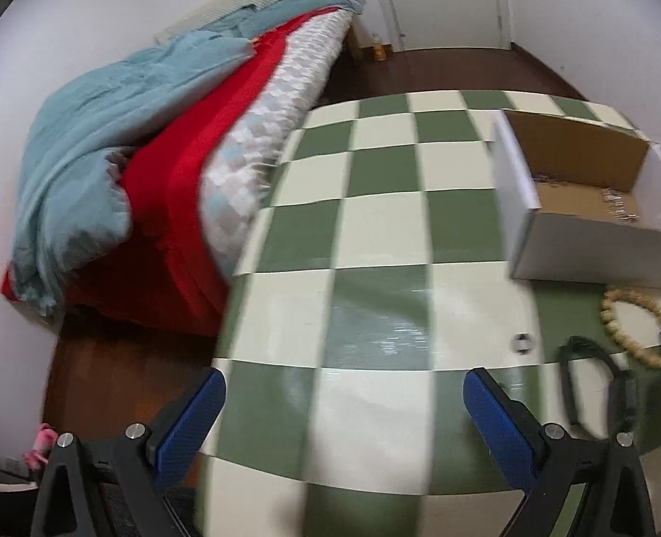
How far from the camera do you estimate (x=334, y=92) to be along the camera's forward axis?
57.79 inches

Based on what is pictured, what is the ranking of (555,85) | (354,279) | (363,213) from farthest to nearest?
(555,85), (363,213), (354,279)

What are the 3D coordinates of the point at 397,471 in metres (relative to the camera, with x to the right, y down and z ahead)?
(0.039, 0.120, 0.137)

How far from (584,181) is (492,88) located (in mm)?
1390

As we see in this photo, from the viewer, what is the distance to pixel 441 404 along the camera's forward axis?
0.153m

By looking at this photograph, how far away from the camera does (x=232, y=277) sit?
1.253 feet

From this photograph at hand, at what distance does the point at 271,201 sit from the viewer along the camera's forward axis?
303mm

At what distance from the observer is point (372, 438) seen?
0.153m

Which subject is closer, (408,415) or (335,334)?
(408,415)

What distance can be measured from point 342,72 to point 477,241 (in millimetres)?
1981

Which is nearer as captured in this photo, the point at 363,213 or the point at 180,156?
the point at 363,213

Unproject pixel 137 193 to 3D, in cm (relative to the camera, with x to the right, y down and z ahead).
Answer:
(-28.0, -11.2, 34.4)

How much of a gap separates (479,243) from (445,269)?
38mm

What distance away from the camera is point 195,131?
39.7cm

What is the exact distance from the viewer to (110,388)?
824 mm

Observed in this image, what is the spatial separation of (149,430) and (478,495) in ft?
0.557

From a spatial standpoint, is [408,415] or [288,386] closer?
[408,415]

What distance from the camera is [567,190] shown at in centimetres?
20.0

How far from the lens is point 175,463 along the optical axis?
6.1cm

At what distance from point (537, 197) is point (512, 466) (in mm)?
235

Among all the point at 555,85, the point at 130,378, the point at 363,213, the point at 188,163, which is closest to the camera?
the point at 363,213

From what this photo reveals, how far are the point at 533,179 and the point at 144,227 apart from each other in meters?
0.482

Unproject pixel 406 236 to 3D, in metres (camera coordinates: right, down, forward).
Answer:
(0.061, -0.026, 0.227)
